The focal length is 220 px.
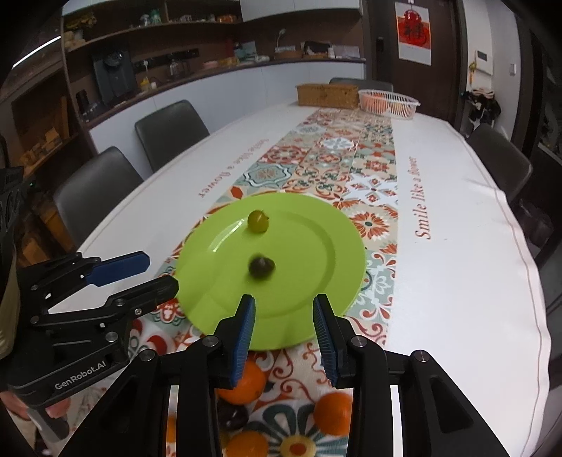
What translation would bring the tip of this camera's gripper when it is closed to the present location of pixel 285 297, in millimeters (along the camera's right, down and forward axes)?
(0, 21, 88)

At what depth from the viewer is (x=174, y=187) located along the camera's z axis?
42.5 cm

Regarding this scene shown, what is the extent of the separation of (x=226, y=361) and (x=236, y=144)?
58.5cm

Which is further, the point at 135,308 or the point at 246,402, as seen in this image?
the point at 246,402

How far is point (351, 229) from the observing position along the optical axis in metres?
0.25

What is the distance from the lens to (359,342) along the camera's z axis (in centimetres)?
7.1

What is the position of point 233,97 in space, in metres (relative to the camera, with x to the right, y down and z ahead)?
(-0.376, -1.065, 1.311)

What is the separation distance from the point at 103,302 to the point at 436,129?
1050mm

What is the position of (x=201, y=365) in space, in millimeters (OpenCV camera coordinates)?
(-28, 42, 61)

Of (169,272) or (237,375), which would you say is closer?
(237,375)

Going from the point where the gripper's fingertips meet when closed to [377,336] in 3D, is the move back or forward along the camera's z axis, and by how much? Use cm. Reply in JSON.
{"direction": "forward", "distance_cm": 5.0}

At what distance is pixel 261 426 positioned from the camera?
0.438 feet

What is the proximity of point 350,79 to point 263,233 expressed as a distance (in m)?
1.15

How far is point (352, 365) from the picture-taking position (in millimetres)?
65

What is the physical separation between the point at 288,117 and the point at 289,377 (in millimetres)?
782

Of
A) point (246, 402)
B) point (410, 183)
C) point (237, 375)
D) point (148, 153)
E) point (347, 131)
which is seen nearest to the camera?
point (237, 375)

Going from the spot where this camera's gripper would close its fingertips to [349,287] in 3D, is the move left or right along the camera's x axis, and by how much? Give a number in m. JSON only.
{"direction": "right", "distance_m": 0.062}

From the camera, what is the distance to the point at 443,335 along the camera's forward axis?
16.3cm

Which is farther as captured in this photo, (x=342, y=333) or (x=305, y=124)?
(x=305, y=124)

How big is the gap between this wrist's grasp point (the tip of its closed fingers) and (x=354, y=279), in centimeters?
10.2

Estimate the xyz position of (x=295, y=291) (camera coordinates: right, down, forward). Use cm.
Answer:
(1.1, 5.2, 22.0)

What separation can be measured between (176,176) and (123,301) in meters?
0.45

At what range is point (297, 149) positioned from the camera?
473mm

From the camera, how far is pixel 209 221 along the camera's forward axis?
0.29m

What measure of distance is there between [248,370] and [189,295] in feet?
0.36

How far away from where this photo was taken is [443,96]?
1320 millimetres

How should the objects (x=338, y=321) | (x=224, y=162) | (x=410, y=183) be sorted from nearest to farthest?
(x=338, y=321) → (x=410, y=183) → (x=224, y=162)
